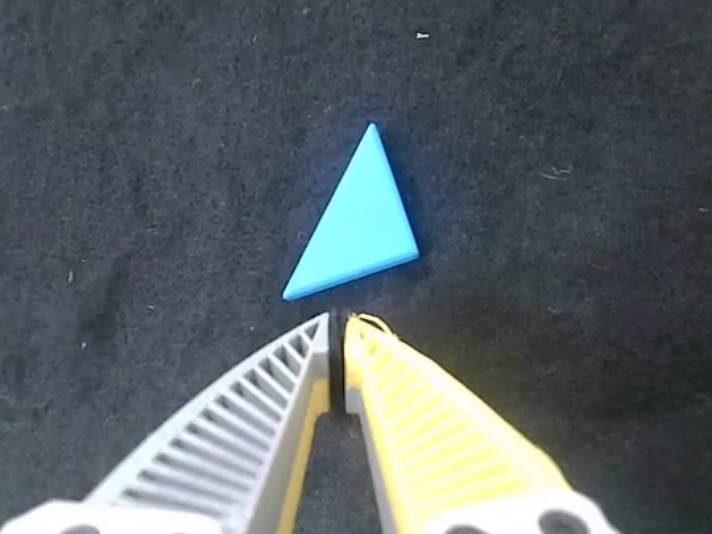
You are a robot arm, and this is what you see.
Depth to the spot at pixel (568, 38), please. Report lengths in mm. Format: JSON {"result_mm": 142}
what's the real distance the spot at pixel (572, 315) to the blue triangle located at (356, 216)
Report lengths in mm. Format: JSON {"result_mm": 54}
